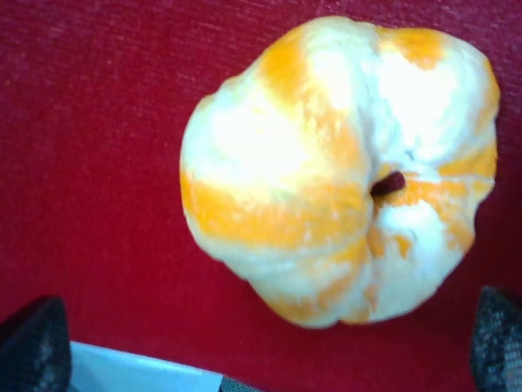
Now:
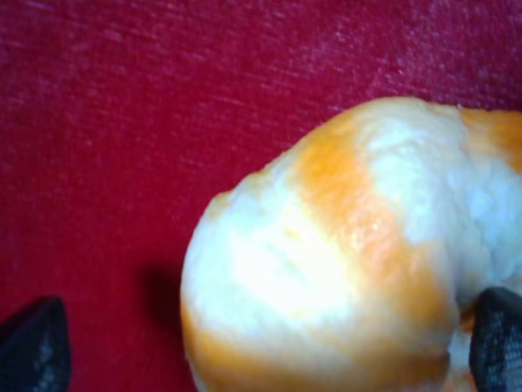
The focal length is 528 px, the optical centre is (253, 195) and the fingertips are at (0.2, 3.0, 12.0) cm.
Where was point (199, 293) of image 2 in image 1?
[193, 155]
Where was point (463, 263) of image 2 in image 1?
[372, 125]
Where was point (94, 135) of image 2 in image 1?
[113, 55]
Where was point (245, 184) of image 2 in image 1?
[225, 84]
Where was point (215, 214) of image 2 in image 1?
[204, 105]
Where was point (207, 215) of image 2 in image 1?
[197, 108]
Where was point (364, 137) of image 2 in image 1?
[305, 40]
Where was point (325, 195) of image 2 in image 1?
[279, 80]
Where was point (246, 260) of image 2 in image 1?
[226, 129]
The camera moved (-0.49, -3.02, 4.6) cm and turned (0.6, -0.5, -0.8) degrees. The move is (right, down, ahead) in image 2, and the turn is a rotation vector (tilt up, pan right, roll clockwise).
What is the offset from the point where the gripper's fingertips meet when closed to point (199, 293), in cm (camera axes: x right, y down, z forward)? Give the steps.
Same point in image 1: (193, 155)
Lens distortion: small
With the camera's turn undone = (193, 155) rotated by (-0.6, 0.5, 0.8) degrees = (198, 160)
Shift in y = 160 - 293 = -133 px
Pixels from centre = 160 - 195 = -35 px
Depth = (focal length * move down - pixels from centre * move ahead) / shift = (528 * (-3.02) - (-35) * 4.6) / (-133) = (-1594.56 - (-161)) / (-133) = -1433.56 / (-133) = 10.8 cm
Right of the camera = (x - centre x) * depth / focal length = (199 - 253) * 10.8 / 528 = -1.1 cm
Down from the camera = (y - centre y) * depth / focal length = (293 - 195) * 10.8 / 528 = 2.0 cm
Offset = (right, down, depth) - fingertips = (-1.1, 2.0, 10.8) - (0.2, 3.0, 12.0) = (-1.3, -1.0, -1.2) cm
Between the fingers? maybe
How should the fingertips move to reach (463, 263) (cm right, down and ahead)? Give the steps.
Same point in image 1: (372, 125)
Lens distortion: small
With the camera's turn undone = (372, 125) rotated by (-0.6, 0.5, 0.8) degrees = (378, 132)
Shift in y = 132 - 263 = -131 px
Pixels from centre = 132 - 195 = -63 px
Depth = (focal length * move down - pixels from centre * move ahead) / shift = (528 * (-3.02) - (-63) * 4.6) / (-131) = (-1594.56 - (-289.8)) / (-131) = -1304.76 / (-131) = 10.0 cm
Right of the camera = (x - centre x) * depth / focal length = (463 - 253) * 10.0 / 528 = 4.0 cm
Down from the camera = (y - centre y) * depth / focal length = (263 - 195) * 10.0 / 528 = 1.3 cm
Offset = (right, down, depth) - fingertips = (4.0, 1.3, 10.0) - (0.2, 3.0, 12.0) = (3.8, -1.7, -2.0) cm
Between the fingers? no
